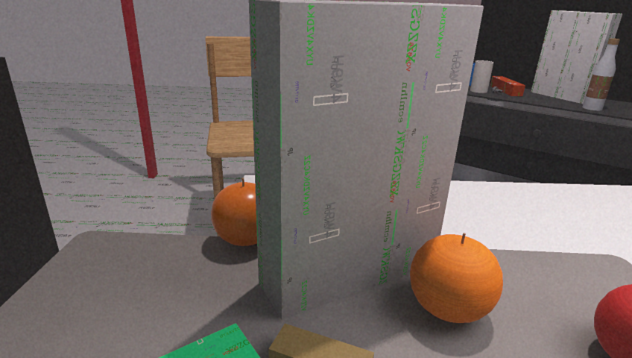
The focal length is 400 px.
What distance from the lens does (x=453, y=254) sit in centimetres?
35.1

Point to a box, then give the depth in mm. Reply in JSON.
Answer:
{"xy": [352, 139], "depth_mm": 332}

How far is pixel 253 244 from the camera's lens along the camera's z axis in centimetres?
46.8

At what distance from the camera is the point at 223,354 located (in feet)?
1.04

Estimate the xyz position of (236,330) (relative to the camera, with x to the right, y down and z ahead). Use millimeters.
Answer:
(-66, 127, 338)

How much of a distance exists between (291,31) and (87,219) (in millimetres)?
2048

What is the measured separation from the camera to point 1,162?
60.0 centimetres

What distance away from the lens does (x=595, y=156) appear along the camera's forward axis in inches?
51.80

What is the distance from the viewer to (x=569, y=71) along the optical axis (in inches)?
58.56

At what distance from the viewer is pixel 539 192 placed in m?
0.64

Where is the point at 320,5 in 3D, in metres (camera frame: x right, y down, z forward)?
(0.003, -0.118, 0.275)

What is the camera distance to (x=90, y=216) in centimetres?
200.1

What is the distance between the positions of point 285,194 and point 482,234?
1.046 ft

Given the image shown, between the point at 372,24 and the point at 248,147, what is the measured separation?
1385 millimetres

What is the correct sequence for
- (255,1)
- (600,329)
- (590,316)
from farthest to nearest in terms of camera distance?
(590,316) → (600,329) → (255,1)

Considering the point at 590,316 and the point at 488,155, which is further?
the point at 488,155

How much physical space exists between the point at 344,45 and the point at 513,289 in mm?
310

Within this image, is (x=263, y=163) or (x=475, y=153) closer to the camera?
(x=263, y=163)
